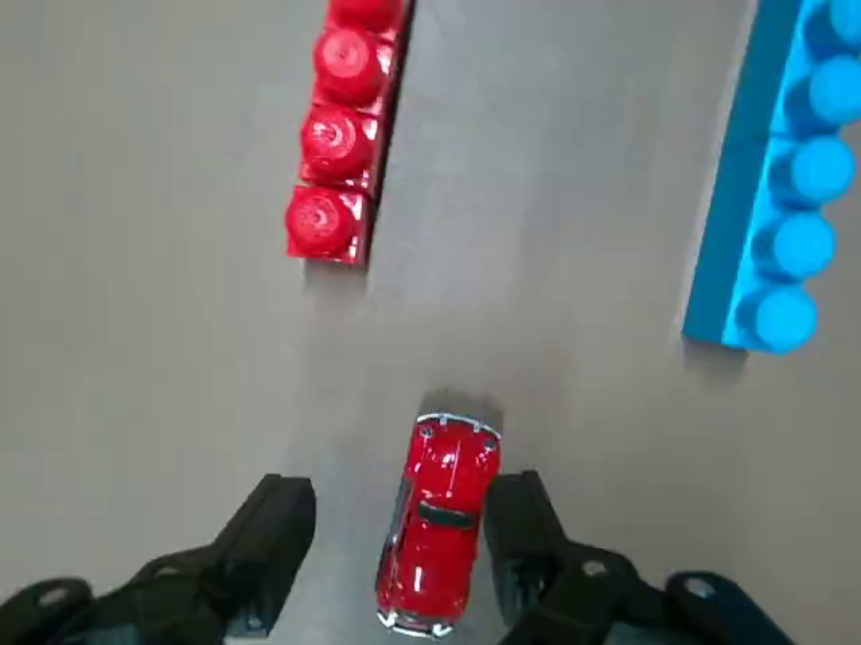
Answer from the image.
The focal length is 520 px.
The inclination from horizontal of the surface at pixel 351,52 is 3°.
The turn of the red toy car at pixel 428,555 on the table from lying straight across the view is 75°.
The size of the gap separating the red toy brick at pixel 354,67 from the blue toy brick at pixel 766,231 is 16.3 cm.
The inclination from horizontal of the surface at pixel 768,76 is 88°.
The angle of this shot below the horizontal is 85°.
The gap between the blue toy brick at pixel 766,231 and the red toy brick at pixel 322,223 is 16.3 cm.
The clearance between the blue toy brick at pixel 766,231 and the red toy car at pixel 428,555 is 10.6 cm.
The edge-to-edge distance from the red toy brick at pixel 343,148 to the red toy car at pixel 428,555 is 10.5 cm.
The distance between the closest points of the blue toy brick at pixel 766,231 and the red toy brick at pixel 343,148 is 16.2 cm.
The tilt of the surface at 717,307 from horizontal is 88°.
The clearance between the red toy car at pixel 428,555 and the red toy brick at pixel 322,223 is 7.8 cm.
